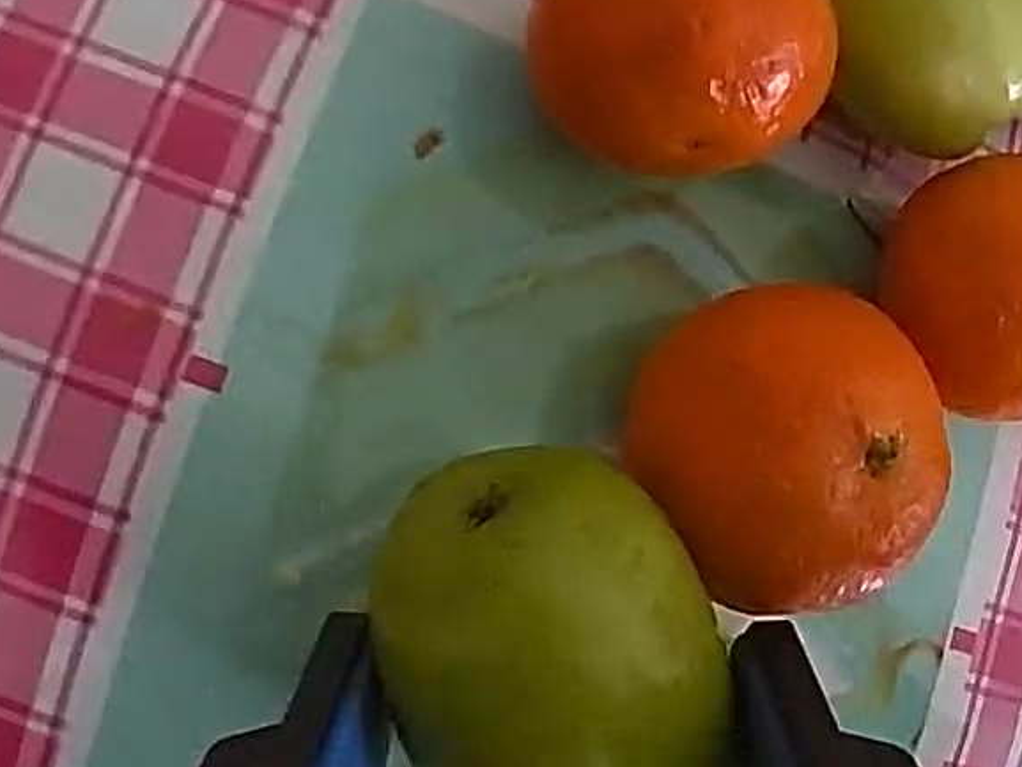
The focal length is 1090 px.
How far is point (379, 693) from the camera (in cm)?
11.0
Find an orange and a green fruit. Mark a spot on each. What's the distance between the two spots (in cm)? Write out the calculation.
Orange: at (789, 441), depth ≈ 11.4 cm
Green fruit: at (542, 626), depth ≈ 10.0 cm
Gap across the image ≈ 3.1 cm
Depth gap = 11.4 − 10.0 = 1.4 cm
Total distance = √(gap across the image² + depth gap²) = √(3.1² + 1.4²) = 3.4 cm
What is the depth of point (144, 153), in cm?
12.7
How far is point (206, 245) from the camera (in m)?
0.128
